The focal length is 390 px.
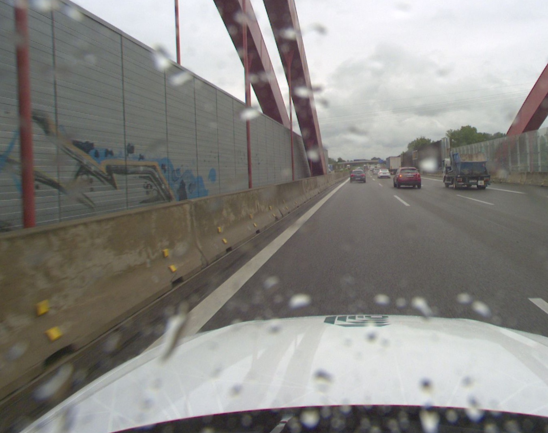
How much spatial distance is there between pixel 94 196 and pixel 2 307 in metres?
5.62

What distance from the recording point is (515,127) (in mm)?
31661

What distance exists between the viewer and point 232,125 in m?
16.8

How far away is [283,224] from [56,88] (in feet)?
19.8

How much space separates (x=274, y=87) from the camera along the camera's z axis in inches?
1114

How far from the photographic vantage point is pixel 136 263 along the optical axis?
16.2 feet

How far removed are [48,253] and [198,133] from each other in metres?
10.1

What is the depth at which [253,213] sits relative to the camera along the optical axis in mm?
9654

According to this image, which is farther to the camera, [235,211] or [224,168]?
[224,168]

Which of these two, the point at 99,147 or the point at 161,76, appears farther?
the point at 161,76

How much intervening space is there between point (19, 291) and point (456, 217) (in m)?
10.5

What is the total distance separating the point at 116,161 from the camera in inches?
360

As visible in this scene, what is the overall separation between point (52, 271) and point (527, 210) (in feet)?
44.1

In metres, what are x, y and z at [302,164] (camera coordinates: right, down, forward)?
(2.84, -4.81, 36.65)

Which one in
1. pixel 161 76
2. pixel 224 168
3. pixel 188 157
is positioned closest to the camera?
pixel 161 76

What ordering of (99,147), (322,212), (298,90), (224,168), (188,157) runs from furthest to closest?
1. (298,90)
2. (224,168)
3. (322,212)
4. (188,157)
5. (99,147)

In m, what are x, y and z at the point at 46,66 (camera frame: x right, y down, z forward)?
(-3.76, -2.55, 7.27)

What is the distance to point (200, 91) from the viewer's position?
533 inches

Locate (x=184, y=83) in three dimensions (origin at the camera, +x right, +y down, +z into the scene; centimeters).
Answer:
(-264, -402, 1231)

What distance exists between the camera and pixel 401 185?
87.8ft

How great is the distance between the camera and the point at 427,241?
7.80 m

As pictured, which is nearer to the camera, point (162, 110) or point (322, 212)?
point (162, 110)

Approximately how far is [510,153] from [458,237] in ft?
99.1
